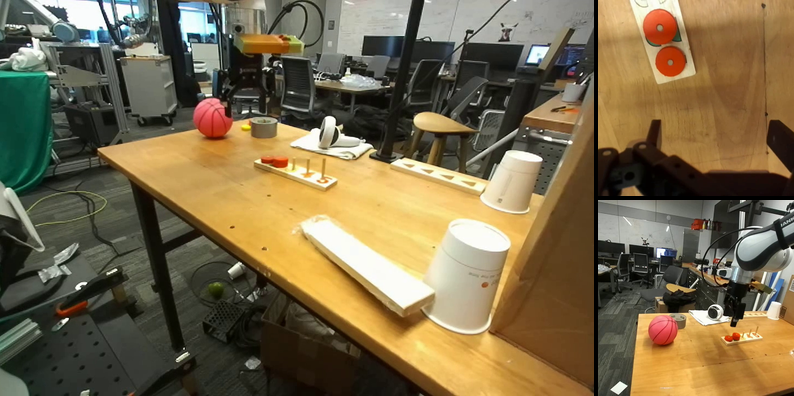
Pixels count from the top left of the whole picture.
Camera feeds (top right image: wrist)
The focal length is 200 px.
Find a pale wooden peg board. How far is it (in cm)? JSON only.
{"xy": [678, 76], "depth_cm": 25.8}
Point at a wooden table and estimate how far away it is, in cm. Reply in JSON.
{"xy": [611, 68], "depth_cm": 26.7}
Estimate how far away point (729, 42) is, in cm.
25.4
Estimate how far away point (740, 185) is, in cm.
8.8
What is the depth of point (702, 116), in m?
0.29
